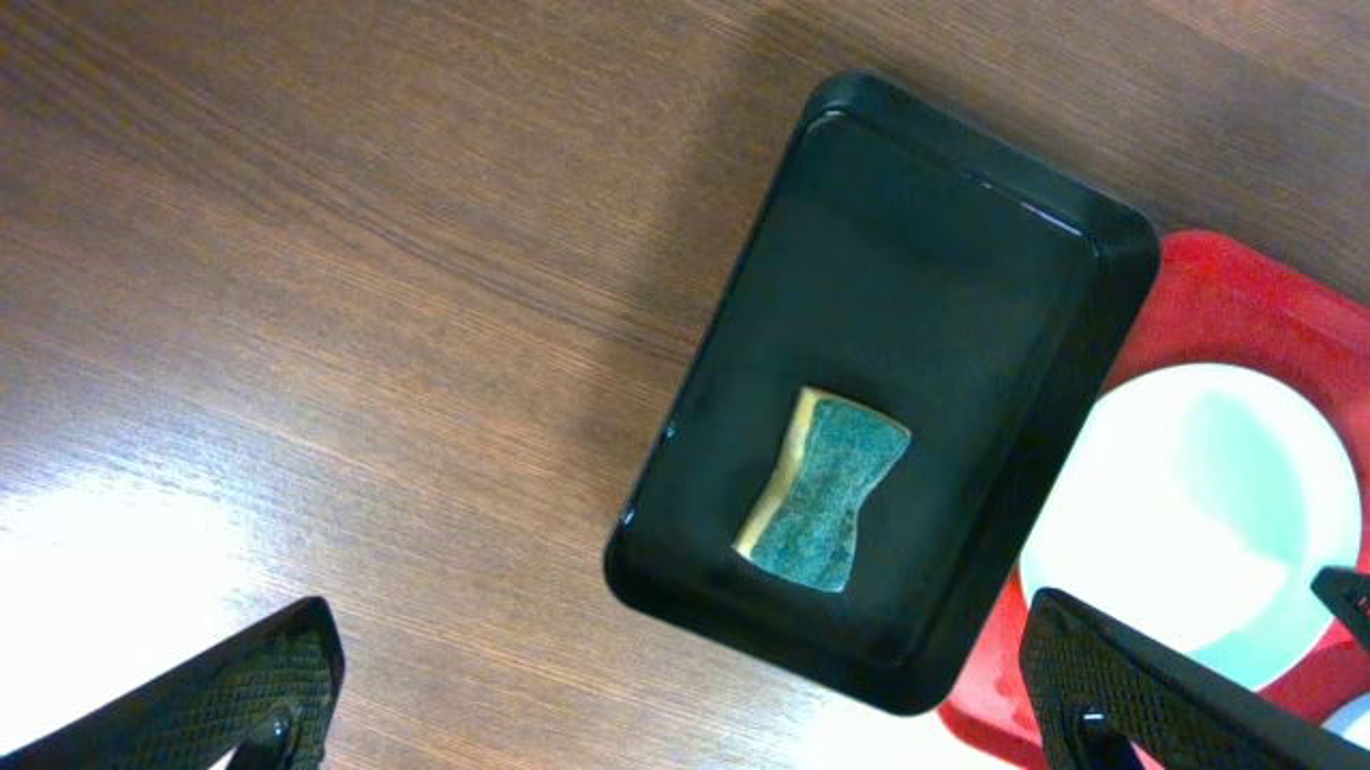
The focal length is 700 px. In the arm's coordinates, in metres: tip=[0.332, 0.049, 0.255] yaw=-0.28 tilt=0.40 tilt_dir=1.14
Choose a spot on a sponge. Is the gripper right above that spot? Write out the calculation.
Sponge: pixel (844, 445)
Where the gripper would land: (651, 418)
Error right in the image ≈ 0.095 m
Error up in the image ≈ -0.010 m
Image right, in the arm's axes = (cos(yaw), sin(yaw)) = (cos(-0.28), sin(-0.28)) = (0.961, -0.276)
Image up, in the arm's axes = (-sin(yaw), cos(yaw)) = (0.276, 0.961)
Move = error right · image right + error up · image up = 0.095 · (0.961, -0.276) + (-0.010) · (0.276, 0.961) = (0.089, -0.036) m
New position = tip + move = (0.332, 0.049) + (0.089, -0.036) = (0.421, 0.013) m
Distance to move = √(0.089² + (-0.036)²) = 0.096 m
Lined up (within 0.02 m)? 0.096 ≥ 0.02, so no
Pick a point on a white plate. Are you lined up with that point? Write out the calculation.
White plate: pixel (1201, 514)
Where the gripper would land: (651, 418)
Error right in the image ≈ 0.305 m
Error up in the image ≈ -0.053 m
Image right, in the arm's axes = (cos(yaw), sin(yaw)) = (cos(-0.28), sin(-0.28)) = (0.961, -0.276)
Image up, in the arm's axes = (-sin(yaw), cos(yaw)) = (0.276, 0.961)
Move = error right · image right + error up · image up = 0.305 · (0.961, -0.276) + (-0.053) · (0.276, 0.961) = (0.278, -0.135) m
New position = tip + move = (0.332, 0.049) + (0.278, -0.135) = (0.610, -0.086) m
Distance to move = √(0.278² + (-0.135)²) = 0.309 m
Lined up (within 0.02 m)? 0.309 ≥ 0.02, so no
